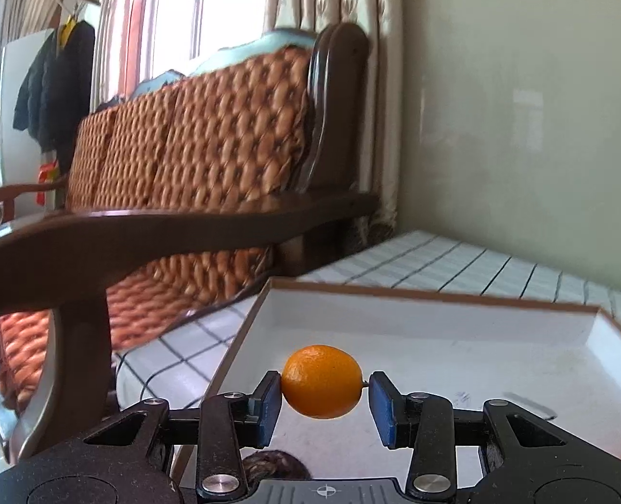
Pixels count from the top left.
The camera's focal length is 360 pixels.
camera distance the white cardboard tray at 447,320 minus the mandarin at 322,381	6.4 in
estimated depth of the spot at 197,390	9.2 in
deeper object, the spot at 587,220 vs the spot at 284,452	the spot at 587,220
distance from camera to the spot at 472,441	3.2 in
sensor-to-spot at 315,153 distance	23.4 in
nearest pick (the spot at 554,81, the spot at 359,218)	the spot at 554,81
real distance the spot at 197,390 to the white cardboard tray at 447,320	8.5 in
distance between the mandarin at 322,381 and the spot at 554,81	24.9 in
